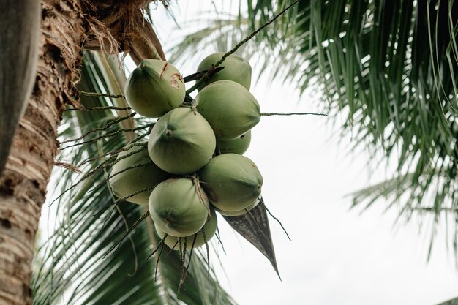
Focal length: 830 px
Q1. Give me the depth of the thin branch at [110, 135]. Answer in m.
A1. Approximately 2.59m.

Q2. Give me the depth of the green coconut at [181, 142]. Answer in m.
A2. Approximately 2.32m.

Q3. Give me the depth of the surface at [33, 114]. Answer in m.
A3. Approximately 1.98m.

Q4. Give me the depth of the bunch of coconut at [191, 149]. Answer in m.
A4. Approximately 2.34m.

Q5. Give me the depth of the surface at [236, 201]. Answer in m.
A5. Approximately 2.44m.

Q6. Give me the depth of the surface at [252, 218]. Answer in m.
A6. Approximately 2.70m.

Q7. depth of the surface at [126, 4]
Answer in m.
A7. 2.64m.

Q8. Calculate the distance from the thin branch at [110, 135] to the green coconut at [181, 142]. Answer in m.
A8. Roughly 0.36m.

